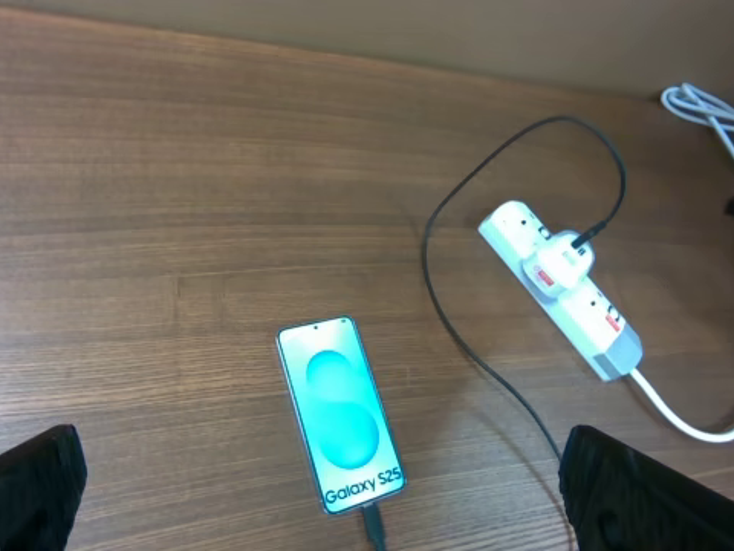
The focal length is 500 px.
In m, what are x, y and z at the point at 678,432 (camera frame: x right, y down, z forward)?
(0.317, 0.160, 0.528)

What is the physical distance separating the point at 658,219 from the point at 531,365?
1.057ft

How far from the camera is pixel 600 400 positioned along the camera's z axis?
1.665ft

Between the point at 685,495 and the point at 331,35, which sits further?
the point at 331,35

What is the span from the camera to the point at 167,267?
1.307ft

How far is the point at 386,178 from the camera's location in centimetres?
52.7

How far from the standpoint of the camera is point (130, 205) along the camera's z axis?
0.409 meters

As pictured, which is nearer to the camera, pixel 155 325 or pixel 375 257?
pixel 155 325

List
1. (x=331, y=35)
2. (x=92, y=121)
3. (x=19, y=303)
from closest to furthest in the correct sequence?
(x=19, y=303)
(x=92, y=121)
(x=331, y=35)

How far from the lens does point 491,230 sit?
0.530 metres

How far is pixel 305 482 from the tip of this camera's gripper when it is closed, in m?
0.302

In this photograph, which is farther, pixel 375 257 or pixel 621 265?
pixel 621 265

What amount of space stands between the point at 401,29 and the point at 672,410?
510mm

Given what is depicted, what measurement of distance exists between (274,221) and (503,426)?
0.279m

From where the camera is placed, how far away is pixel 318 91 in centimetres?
54.5

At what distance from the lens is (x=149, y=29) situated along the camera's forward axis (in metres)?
0.494

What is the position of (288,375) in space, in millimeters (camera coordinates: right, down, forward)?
(-64, 81, 396)

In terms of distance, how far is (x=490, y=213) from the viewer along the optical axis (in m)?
0.539

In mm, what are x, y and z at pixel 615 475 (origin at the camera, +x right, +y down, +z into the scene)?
(40, 32, 82)

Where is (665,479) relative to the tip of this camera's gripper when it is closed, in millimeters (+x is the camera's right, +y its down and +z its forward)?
(51, -5, -21)

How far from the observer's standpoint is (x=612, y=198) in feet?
2.146

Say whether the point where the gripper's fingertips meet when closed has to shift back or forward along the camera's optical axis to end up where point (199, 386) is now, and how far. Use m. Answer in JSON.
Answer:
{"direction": "forward", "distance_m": 0.274}

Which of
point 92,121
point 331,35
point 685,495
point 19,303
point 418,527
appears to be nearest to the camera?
point 685,495

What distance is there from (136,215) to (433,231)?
0.287m

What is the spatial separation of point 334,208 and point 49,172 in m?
0.251

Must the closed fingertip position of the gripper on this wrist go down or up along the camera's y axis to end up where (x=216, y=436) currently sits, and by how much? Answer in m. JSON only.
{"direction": "down", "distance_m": 0.085}

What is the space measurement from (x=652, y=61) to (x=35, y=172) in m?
0.781
